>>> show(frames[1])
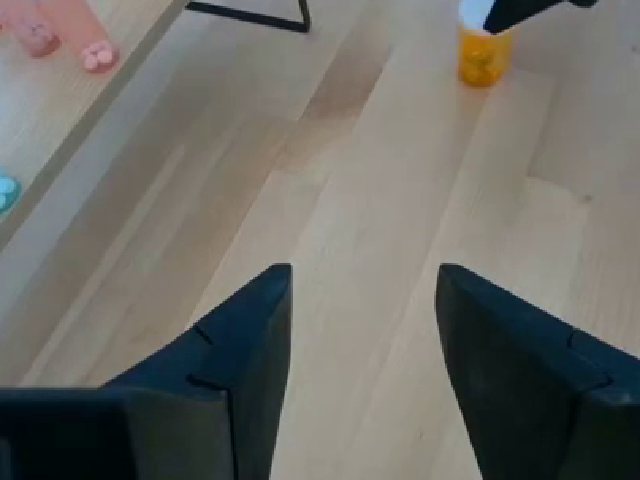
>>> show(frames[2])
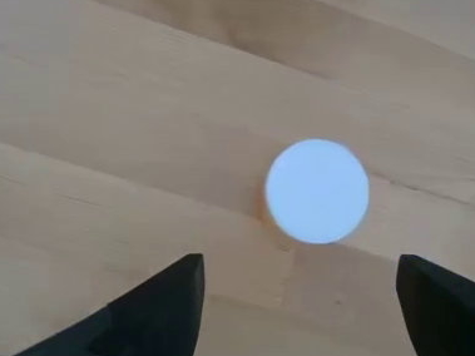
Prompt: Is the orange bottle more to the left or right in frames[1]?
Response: right

